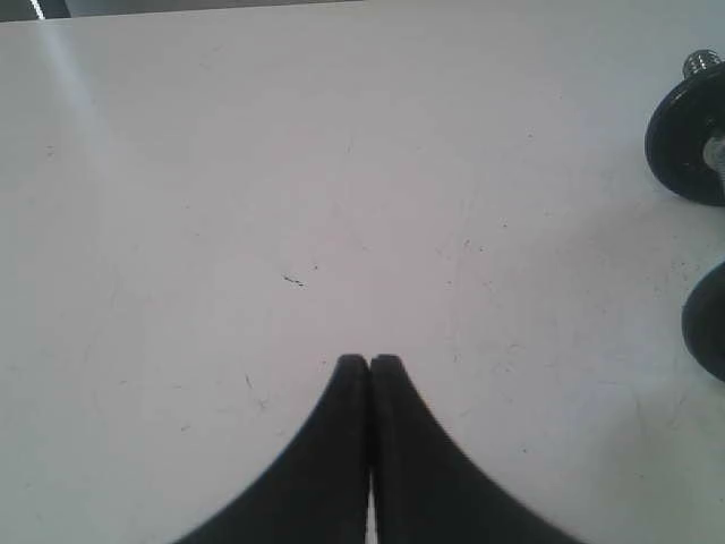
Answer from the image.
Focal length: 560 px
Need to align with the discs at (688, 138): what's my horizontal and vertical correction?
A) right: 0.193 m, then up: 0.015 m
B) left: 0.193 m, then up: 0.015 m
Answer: A
